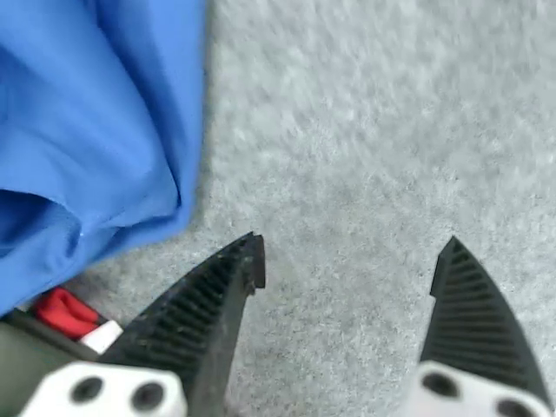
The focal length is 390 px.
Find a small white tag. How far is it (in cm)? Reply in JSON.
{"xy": [103, 334], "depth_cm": 17.0}
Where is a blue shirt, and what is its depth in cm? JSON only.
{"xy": [87, 114], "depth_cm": 13.5}
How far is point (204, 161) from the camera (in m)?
0.168
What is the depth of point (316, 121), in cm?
17.4
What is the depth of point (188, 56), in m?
0.152
